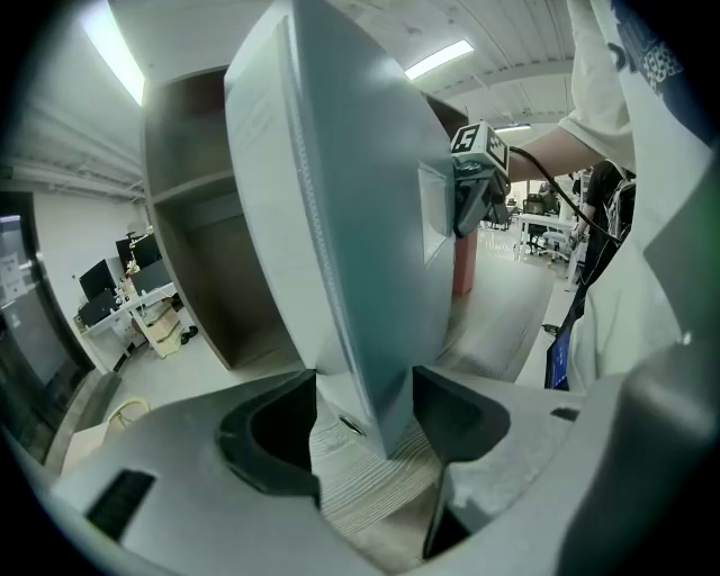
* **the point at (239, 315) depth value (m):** 0.378
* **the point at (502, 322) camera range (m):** 0.291
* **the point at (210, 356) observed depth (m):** 0.312
